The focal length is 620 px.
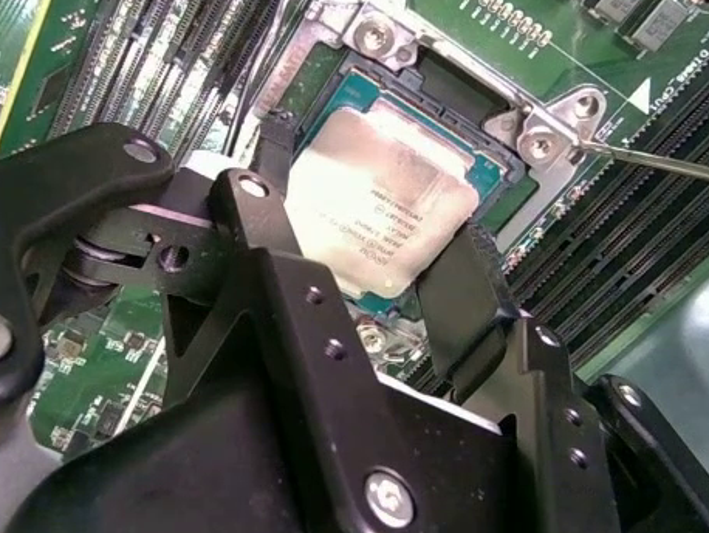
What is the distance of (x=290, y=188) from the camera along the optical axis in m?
0.145

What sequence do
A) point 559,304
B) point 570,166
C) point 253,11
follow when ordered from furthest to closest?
point 559,304
point 570,166
point 253,11

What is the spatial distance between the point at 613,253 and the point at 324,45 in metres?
0.092

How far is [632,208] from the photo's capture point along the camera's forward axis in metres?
0.158

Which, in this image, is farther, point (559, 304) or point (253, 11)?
point (559, 304)

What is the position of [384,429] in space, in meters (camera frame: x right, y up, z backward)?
(0.003, -0.019, -0.071)

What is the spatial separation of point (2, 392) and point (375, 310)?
0.119 metres

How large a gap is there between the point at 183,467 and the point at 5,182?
0.047m

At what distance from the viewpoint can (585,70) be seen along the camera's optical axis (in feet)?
0.460

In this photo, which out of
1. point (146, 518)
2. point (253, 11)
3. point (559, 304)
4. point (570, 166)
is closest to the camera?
point (146, 518)

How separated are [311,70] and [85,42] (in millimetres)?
50

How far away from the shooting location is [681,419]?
16.2 centimetres

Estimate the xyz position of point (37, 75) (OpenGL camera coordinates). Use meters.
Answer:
(-0.061, 0.037, -0.114)

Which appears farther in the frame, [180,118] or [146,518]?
[180,118]

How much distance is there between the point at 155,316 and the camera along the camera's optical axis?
0.179m

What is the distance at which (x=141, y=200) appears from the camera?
0.325 ft

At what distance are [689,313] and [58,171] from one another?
0.536 feet

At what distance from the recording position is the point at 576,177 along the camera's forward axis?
15.5 cm

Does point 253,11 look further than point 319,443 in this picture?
Yes

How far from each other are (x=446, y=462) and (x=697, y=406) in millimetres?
109

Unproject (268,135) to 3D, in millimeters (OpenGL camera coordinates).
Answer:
(-19, 29, -132)

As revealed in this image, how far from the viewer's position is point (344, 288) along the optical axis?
0.525 ft

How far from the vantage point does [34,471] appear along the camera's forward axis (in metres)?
0.061
